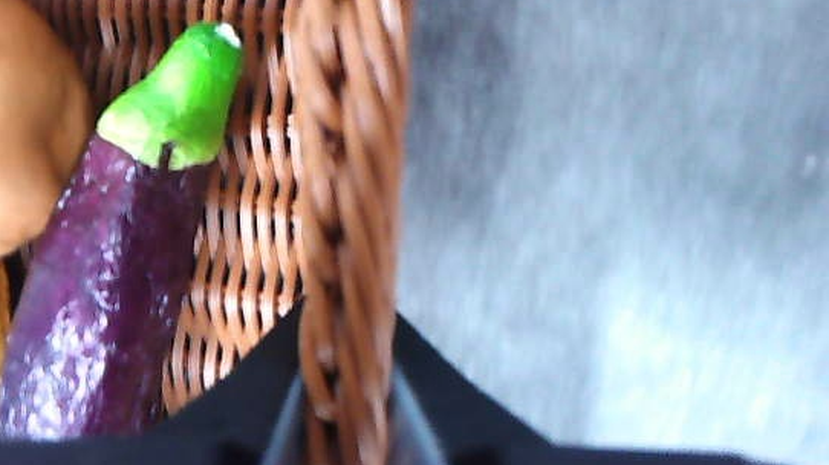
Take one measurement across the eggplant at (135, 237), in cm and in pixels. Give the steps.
Real size ≈ 3.0 cm
Endpoints: (50, 216), (193, 252)
Size in the image = √((193 - 50)² + (252 - 216)²) = 147 px
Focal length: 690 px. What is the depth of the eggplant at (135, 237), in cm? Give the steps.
Distance = focal length · real size / size in the image = 690 · 3.0 / 147 = 14.1 cm
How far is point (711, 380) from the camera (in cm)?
14.3
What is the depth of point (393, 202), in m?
0.094
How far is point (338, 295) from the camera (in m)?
0.094
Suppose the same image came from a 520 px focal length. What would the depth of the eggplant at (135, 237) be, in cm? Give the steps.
Distance = focal length · real size / size in the image = 520 · 3.0 / 147 = 10.6 cm
